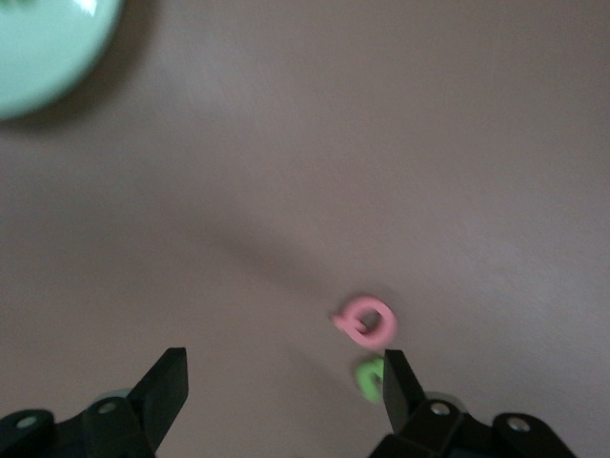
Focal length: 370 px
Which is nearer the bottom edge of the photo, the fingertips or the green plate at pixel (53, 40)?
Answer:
The fingertips are closer to the bottom edge than the green plate at pixel (53, 40).
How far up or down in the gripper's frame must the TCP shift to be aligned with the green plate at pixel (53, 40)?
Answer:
Move 0.180 m up.
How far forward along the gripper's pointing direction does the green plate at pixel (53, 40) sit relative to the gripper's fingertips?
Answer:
It's 0.090 m.
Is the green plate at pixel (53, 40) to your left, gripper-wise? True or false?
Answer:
True
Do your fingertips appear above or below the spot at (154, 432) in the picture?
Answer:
The fingertips appear above the spot at (154, 432) in the picture.
